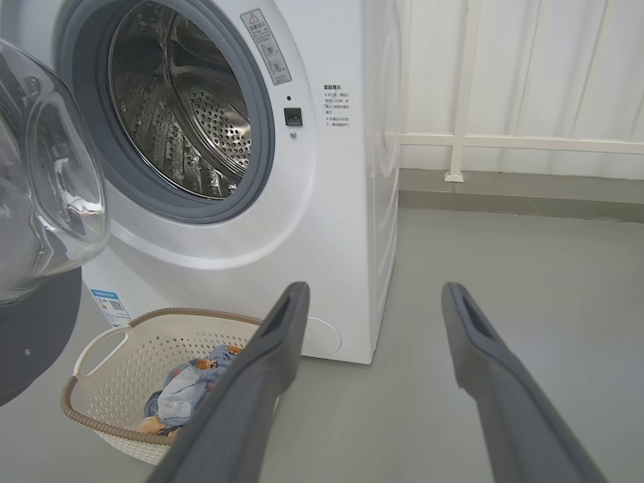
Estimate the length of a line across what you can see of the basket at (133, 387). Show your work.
Real size ≈ 22.5 cm
Edge pixels: (99, 434), (192, 308)
Size in pixels = √((192 − 99)² + (434 − 308)²) = 157 px
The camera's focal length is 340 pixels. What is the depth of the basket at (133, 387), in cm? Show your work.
Depth = focal length × real size / size in pixels = 340 × 22.5 / 157 = 48.7 cm
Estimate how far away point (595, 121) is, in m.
1.08
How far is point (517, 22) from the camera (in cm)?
100.1
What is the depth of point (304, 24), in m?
0.35
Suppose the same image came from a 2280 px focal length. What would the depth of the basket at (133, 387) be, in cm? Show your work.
Depth = focal length × real size / size in pixels = 2280 × 22.5 / 157 = 326.8 cm
